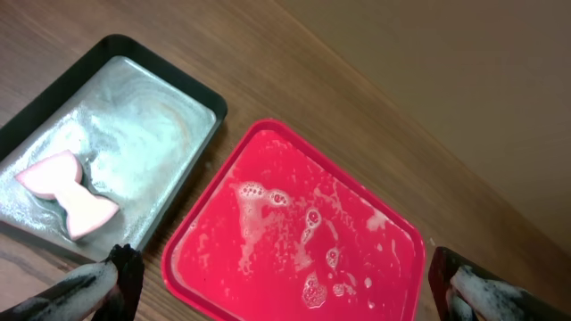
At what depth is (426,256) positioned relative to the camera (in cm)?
56.0

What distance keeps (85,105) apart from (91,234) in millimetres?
166

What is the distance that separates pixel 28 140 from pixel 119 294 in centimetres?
36.3

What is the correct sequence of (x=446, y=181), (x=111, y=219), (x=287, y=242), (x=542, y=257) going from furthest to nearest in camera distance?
1. (x=542, y=257)
2. (x=446, y=181)
3. (x=287, y=242)
4. (x=111, y=219)

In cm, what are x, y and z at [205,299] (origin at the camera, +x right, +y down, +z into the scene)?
(-10.1, 17.3, 36.2)

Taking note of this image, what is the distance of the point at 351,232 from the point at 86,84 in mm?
454

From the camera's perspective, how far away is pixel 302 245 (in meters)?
0.447

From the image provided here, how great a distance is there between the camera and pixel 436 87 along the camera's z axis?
1.988 ft

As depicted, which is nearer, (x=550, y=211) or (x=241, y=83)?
(x=241, y=83)

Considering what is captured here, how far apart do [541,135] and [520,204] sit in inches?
10.49

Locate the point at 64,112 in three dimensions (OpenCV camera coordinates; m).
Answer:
(-0.277, -0.061, 0.358)

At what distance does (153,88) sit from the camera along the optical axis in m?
0.420

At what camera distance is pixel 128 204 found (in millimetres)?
357

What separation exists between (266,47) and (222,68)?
4.28 inches

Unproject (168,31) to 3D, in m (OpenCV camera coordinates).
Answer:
(-0.191, -0.210, 0.464)

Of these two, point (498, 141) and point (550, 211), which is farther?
point (550, 211)

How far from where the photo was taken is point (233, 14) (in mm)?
539

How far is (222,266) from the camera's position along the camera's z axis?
385 mm

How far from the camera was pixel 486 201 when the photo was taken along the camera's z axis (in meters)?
0.716

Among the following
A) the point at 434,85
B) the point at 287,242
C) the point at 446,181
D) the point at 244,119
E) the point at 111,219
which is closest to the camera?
the point at 111,219

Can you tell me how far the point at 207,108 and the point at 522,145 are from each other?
66.9cm

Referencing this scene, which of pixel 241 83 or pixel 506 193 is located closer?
pixel 241 83

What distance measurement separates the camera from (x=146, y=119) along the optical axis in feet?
1.317
